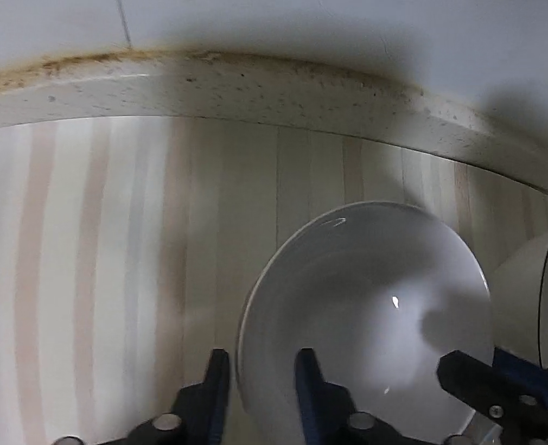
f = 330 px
viewer distance to pixel [55, 184]:
0.149 m
camera depth of pixel [237, 230]:
0.163 m
further back: pixel [355, 264] or pixel [245, 169]:
Pixel [245, 169]
measured depth of pixel [514, 112]:
0.172 m
nearest pick (pixel [192, 438], pixel [378, 382]):
Pixel [192, 438]
range pixel [355, 264] to pixel [245, 169]:
0.073 m
